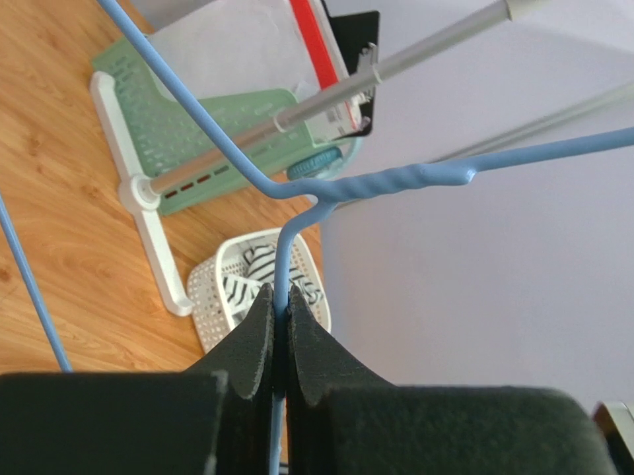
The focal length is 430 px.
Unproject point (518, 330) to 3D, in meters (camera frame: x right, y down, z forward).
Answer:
(0.414, 0.193, 0.913)

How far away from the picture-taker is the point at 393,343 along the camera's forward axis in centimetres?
101.7

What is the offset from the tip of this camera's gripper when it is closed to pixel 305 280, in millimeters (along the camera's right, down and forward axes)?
(-14, 70, 762)

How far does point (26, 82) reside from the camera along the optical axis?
19.88 inches

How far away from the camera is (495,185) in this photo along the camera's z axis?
43.96 inches

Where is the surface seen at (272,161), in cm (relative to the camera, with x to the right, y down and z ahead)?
(-6.1, -10.2, 57.7)

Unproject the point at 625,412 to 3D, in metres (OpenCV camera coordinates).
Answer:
(0.154, 0.088, 0.224)

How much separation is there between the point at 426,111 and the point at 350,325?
0.561 metres

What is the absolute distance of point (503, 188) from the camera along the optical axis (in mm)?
1100

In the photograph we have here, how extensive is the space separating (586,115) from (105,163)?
3.570ft

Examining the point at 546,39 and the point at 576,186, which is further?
the point at 576,186

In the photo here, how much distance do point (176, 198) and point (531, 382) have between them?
747mm

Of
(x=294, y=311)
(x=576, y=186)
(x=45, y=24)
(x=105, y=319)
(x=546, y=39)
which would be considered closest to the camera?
(x=294, y=311)

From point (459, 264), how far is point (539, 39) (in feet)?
1.674

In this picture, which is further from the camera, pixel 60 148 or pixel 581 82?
pixel 581 82

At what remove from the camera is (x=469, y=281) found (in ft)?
3.335

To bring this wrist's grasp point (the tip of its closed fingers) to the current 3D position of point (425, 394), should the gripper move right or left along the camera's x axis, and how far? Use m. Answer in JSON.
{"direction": "right", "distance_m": 0.021}

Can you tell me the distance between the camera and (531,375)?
86.4 centimetres

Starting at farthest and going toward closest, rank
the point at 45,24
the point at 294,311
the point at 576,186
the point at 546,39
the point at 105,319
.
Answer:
the point at 576,186 > the point at 546,39 > the point at 45,24 > the point at 105,319 > the point at 294,311

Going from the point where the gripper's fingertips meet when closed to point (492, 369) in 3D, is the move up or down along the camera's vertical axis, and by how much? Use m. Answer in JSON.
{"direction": "down", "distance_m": 0.251}

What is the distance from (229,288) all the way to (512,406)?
0.651m

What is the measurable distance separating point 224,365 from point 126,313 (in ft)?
1.685

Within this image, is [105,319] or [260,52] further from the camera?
[260,52]

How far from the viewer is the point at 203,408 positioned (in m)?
0.032

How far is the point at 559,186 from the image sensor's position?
1040 mm

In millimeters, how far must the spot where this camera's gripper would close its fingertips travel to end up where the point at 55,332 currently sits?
399

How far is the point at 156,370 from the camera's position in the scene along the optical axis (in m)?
0.551
